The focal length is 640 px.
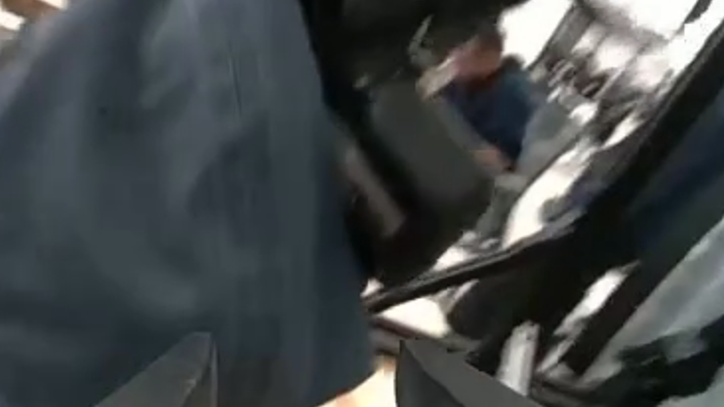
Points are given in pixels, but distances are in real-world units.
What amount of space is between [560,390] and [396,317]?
270 millimetres

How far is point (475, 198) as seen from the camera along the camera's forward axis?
16.7cm

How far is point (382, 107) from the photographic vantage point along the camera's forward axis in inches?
6.51

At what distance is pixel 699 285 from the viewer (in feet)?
9.445

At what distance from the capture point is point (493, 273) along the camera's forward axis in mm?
801

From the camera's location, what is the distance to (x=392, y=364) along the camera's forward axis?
2.718 ft

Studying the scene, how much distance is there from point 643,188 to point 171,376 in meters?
0.779

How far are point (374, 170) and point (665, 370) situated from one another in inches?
35.53

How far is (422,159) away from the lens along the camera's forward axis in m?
0.163

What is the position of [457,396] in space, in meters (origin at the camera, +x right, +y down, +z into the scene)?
(0.012, 0.025, 0.083)

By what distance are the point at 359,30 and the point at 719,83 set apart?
669 millimetres

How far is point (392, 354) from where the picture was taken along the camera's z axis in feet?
2.713

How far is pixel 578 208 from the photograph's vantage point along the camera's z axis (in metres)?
0.801

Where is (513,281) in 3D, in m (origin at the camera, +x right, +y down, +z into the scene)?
(0.189, 0.101, 0.850)

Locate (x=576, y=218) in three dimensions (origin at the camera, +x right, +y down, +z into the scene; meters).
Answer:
(0.247, 0.020, 0.800)

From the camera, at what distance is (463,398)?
0.271 feet
